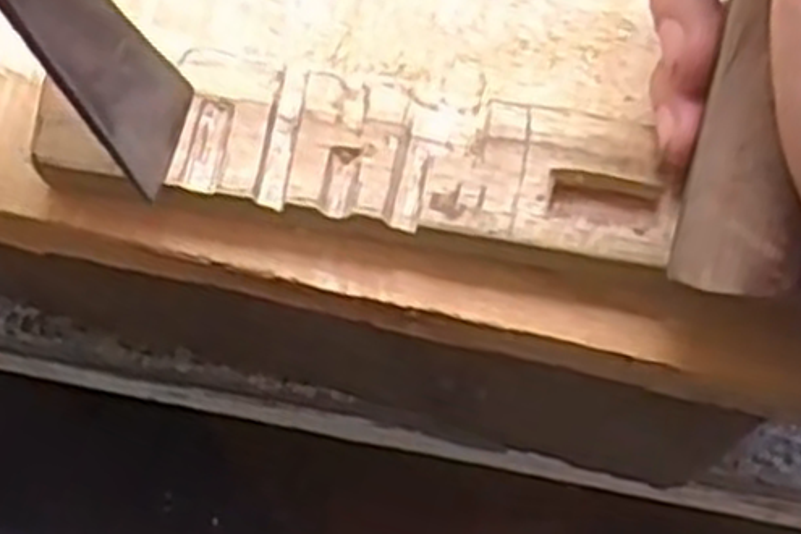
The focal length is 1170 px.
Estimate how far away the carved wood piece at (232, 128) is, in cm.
26.1
